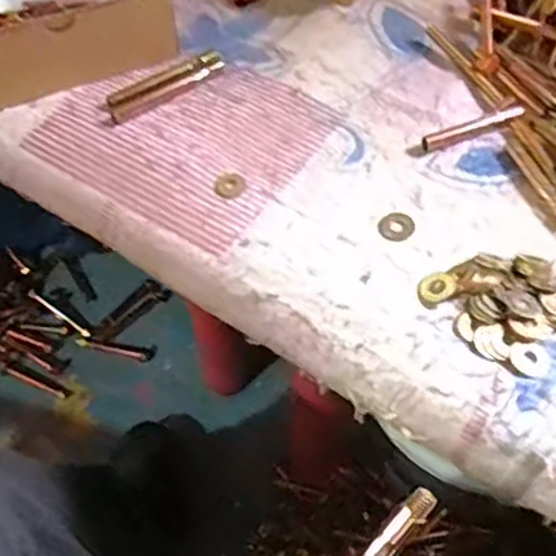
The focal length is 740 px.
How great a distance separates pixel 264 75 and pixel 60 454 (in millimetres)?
628

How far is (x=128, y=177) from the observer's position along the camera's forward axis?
1.822ft

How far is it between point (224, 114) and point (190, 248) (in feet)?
0.441

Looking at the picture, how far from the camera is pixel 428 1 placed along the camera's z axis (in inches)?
26.47

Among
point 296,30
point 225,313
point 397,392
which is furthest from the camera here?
point 296,30

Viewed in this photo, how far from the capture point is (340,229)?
20.81 inches

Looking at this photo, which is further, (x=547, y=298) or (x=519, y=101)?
(x=519, y=101)

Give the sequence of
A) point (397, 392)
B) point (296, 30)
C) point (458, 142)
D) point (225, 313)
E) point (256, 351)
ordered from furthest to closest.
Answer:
point (256, 351), point (296, 30), point (458, 142), point (225, 313), point (397, 392)

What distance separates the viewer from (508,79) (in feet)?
1.953

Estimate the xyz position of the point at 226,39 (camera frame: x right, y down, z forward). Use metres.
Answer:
(-0.046, -0.213, 0.658)

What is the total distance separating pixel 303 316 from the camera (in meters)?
0.488

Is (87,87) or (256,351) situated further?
(256,351)

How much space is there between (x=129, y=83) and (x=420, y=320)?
0.312 m

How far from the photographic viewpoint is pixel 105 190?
0.556 meters

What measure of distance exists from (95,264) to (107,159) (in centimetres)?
60.4

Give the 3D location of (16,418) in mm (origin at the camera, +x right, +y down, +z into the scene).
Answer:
(-359, 192, 1004)

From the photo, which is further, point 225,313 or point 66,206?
point 66,206

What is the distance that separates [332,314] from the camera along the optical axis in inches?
19.15

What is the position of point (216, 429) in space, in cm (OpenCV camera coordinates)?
(-8.4, 20.7, 99.8)

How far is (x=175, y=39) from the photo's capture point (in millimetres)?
626

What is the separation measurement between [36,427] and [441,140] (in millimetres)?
701

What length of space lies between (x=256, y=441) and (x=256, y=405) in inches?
2.14

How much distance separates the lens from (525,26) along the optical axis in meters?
0.617
